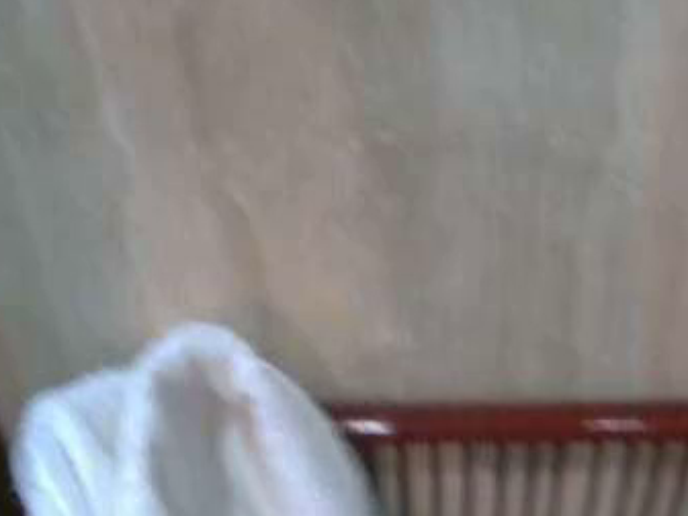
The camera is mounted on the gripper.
(1) Which is nearest the camera out of the spot at pixel (406, 404) and the spot at pixel (183, 7)?
[1] the spot at pixel (183, 7)
[2] the spot at pixel (406, 404)
Solution: [1] the spot at pixel (183, 7)
(2) Report the depth value at the spot at pixel (254, 74).
[1] 317 mm
[2] 179 mm
Solution: [1] 317 mm
(3) Please determine whether the spot at pixel (594, 400) is closer to the camera than the spot at pixel (148, 39).
[1] No
[2] Yes
Solution: [1] No
(4) When you look at this picture and think about how far things are from the camera, which would you say is nearer, the spot at pixel (537, 25) or the spot at pixel (203, 312)?
[1] the spot at pixel (203, 312)
[2] the spot at pixel (537, 25)
Solution: [2] the spot at pixel (537, 25)
(5) Length of the straight line joining the spot at pixel (183, 7) and the spot at pixel (254, 74)?
[1] 75 mm
[2] 35 mm
Solution: [2] 35 mm
